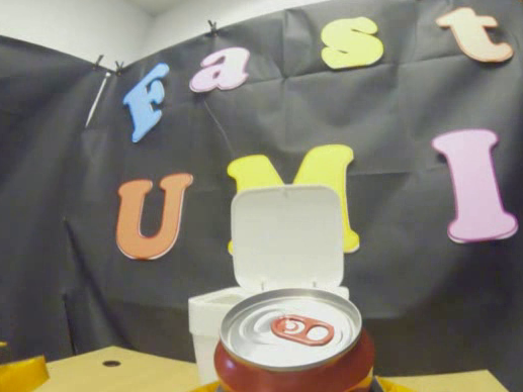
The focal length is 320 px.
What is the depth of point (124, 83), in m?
1.097
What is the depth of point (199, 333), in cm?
36.9
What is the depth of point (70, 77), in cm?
93.5
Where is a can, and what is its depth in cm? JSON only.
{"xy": [294, 350], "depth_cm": 10.6}
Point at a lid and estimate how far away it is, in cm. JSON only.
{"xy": [285, 216], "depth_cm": 54.3}
